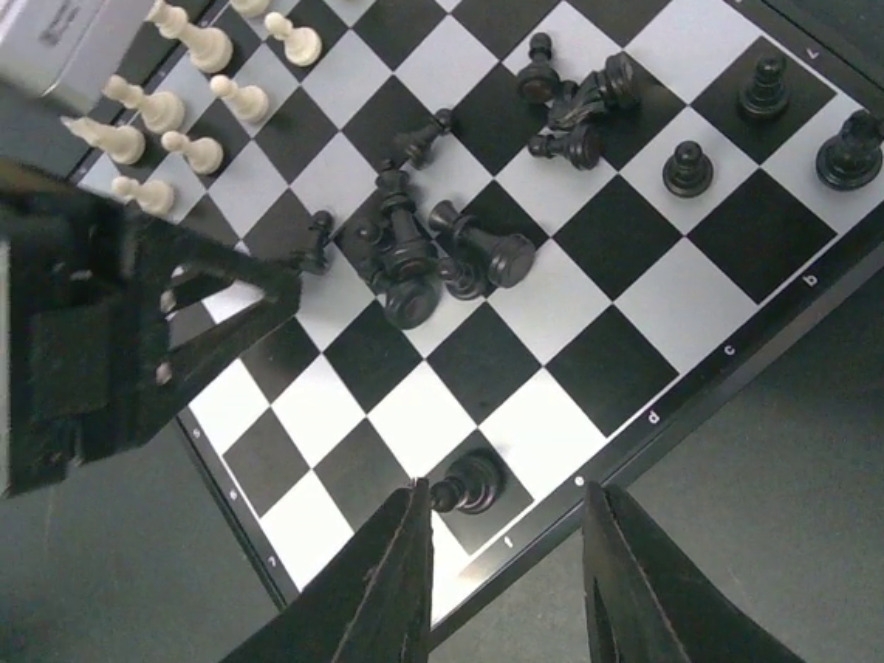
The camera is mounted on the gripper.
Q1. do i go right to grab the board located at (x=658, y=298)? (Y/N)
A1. Y

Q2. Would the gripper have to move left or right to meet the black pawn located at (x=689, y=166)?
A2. right

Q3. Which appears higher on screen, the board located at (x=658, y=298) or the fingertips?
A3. the board located at (x=658, y=298)

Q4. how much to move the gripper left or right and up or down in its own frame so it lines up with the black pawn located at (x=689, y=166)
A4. right: 5.5 cm / up: 3.1 cm

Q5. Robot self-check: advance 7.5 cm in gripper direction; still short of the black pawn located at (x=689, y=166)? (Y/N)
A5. Y

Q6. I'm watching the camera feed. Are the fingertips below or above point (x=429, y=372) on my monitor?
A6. below

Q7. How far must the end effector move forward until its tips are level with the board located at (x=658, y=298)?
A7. approximately 10.7 cm

